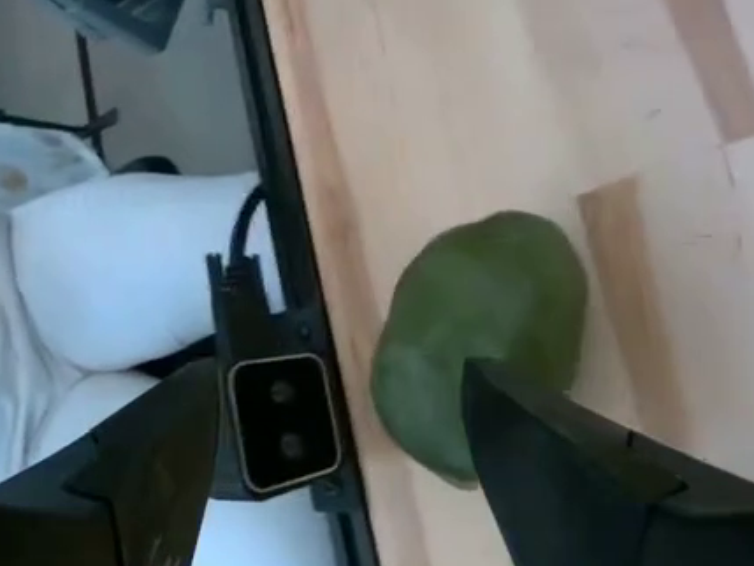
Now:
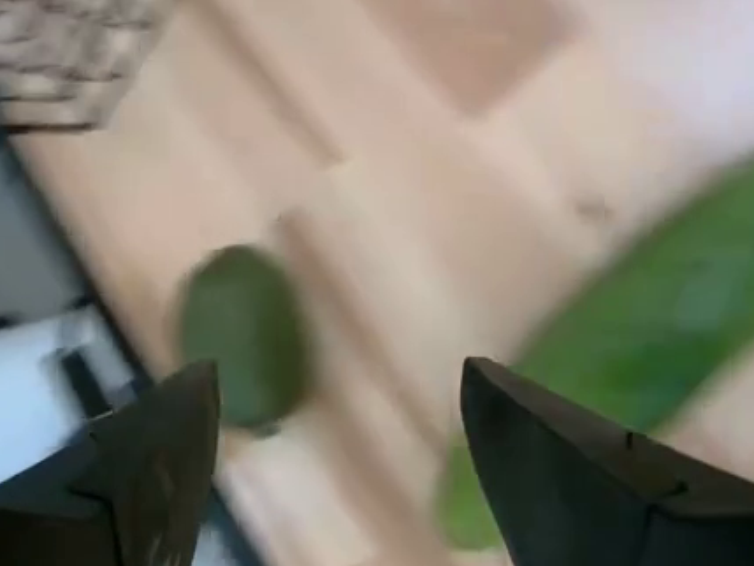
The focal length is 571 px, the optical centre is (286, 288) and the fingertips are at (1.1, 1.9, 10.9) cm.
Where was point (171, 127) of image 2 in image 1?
[482, 13]
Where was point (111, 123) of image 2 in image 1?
out of view
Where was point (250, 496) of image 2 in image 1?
[390, 540]
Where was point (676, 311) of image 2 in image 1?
out of view
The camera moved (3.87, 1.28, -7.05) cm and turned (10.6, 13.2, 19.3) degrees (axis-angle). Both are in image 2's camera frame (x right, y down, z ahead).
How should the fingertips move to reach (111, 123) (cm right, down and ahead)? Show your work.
Match in image 1: out of view, so can't triangulate
Estimated depth ≈ 29.1 cm
Right of the camera = (x - centre x) × depth / focal length = (111 - 286) × 29.1 / 571 = -8.9 cm
Down from the camera = (y - centre y) × depth / focal length = (123 - 288) × 29.1 / 571 = -8.4 cm
Offset = (right, down, depth) - fingertips = (-8.9, -8.4, 29.1) - (1.1, 1.9, 10.9) = (-10.0, -10.3, 18.2) cm
Is that point where the fingertips would close? no
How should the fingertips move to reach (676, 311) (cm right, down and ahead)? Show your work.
Match in image 1: out of view, so can't triangulate
Estimated depth ≈ 14.7 cm
Right of the camera ≈ 10.2 cm
Down from the camera ≈ 0.6 cm
Offset = (right, down, depth) - fingertips = (10.2, 0.6, 14.7) - (1.1, 1.9, 10.9) = (9.1, -1.3, 3.8) cm
Is that point where the fingertips would close? no
